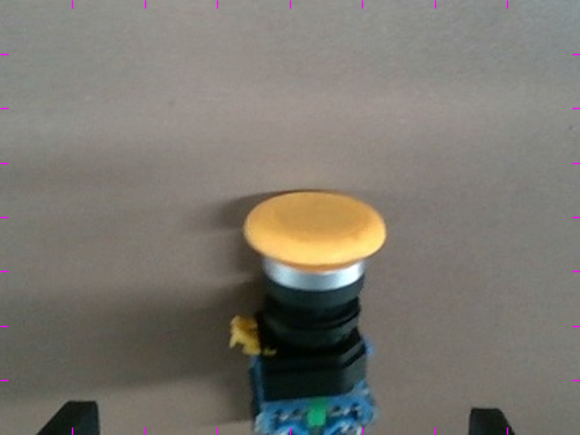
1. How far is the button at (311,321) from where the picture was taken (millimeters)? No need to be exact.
Somewhere near 176 mm.
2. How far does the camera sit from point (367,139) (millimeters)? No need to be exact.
The camera is 187 mm from point (367,139).
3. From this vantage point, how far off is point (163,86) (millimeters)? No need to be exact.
That's 174 mm.
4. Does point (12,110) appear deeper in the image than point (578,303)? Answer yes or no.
no
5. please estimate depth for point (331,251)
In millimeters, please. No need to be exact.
163 mm, roughly.
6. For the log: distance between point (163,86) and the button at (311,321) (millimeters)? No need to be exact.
Estimated: 76 mm.
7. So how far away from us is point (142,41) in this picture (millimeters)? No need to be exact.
Approximately 169 mm.
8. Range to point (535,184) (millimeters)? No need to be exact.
The camera is 200 mm from point (535,184).
